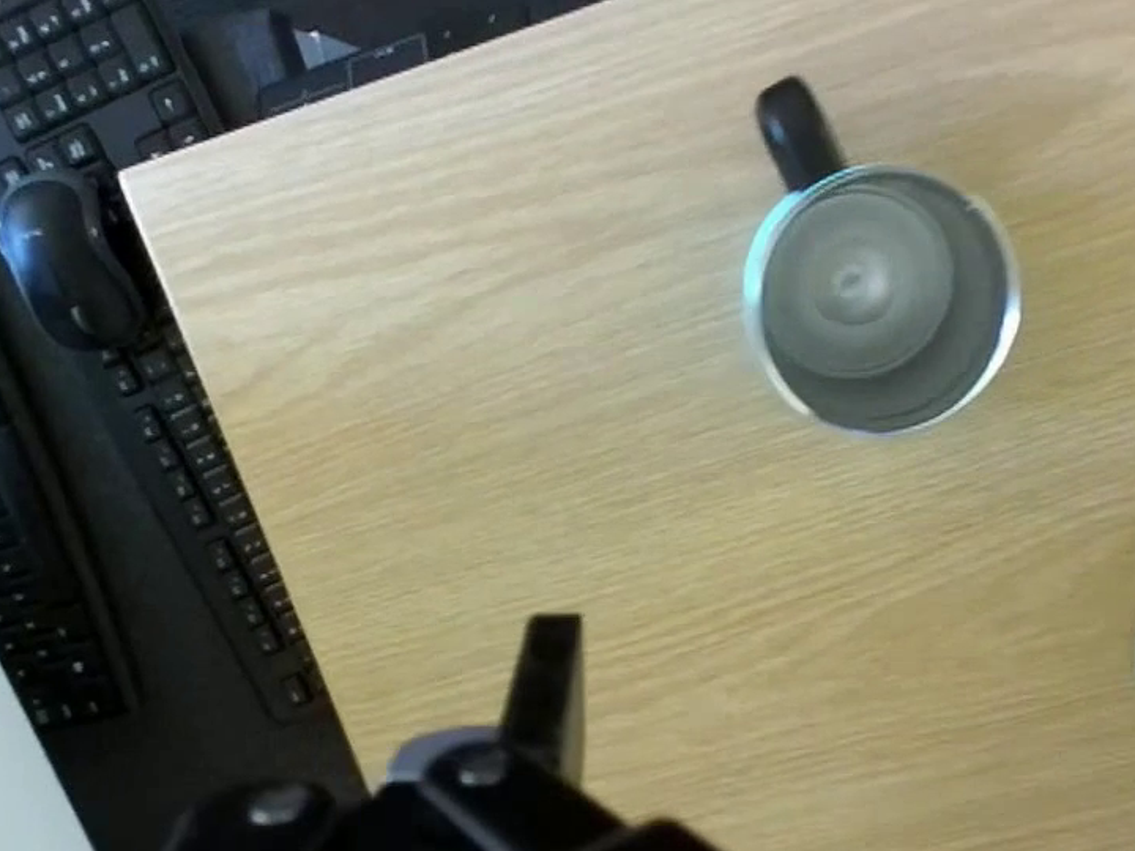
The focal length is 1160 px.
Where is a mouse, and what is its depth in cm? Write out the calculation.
Position in the image: (70, 267)
Opposite edges: (21, 288), (109, 247)
Size in the image = √((109 − 21)² + (288 − 247)²) = 97 px
True size ≈ 5.2 cm
Distance = focal length × true size / size in the image = 1160 × 5.2 / 97 = 62.2 cm
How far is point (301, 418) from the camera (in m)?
0.52
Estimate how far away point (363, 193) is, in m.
0.49
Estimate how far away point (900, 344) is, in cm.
49.4
